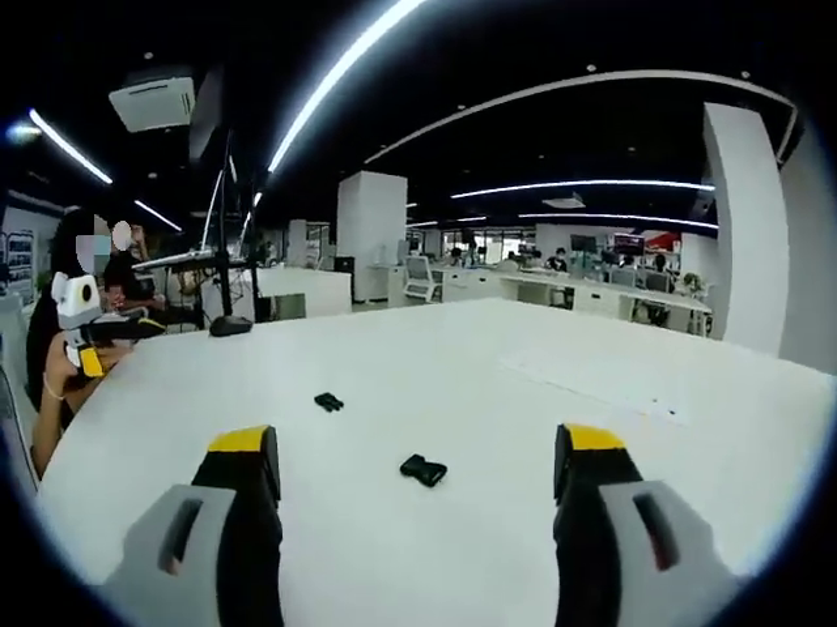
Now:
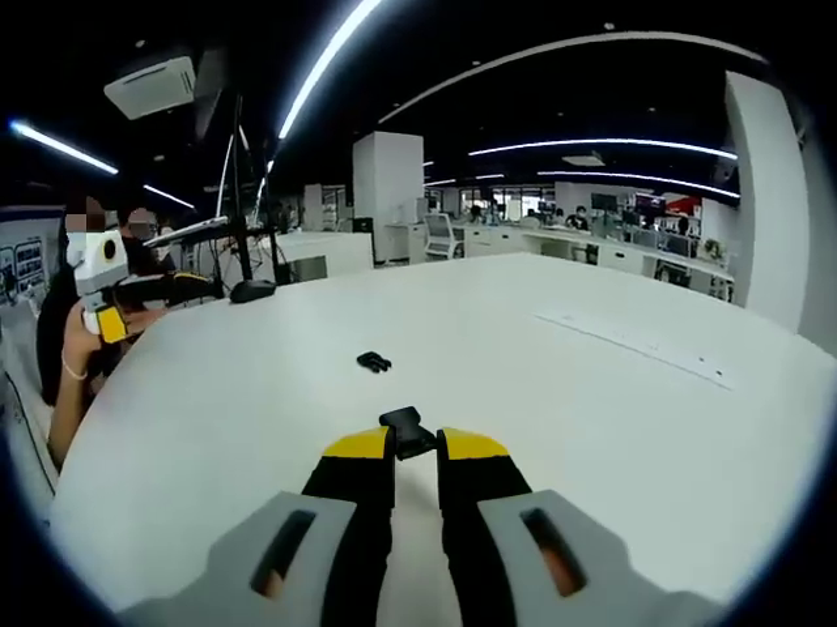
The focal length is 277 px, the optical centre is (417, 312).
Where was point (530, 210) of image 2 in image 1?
[510, 253]
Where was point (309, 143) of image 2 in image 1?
[296, 178]
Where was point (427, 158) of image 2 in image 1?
[410, 200]
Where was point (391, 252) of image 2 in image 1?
[371, 292]
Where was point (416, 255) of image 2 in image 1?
[395, 296]
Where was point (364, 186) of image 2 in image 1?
[347, 224]
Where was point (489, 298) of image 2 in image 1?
[451, 345]
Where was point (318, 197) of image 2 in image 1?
[302, 233]
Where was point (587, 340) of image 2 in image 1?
[540, 385]
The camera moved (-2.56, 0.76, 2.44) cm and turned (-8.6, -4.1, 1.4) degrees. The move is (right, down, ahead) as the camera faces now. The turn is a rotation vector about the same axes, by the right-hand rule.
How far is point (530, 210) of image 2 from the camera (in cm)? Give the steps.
Same point in image 1: (510, 253)
Lens distortion: too large to triangulate
Depth by eye ≈ 479.1 cm
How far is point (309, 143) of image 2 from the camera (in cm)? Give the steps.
Same point in image 1: (296, 178)
Lens distortion: too large to triangulate
Depth by eye ≈ 439.9 cm
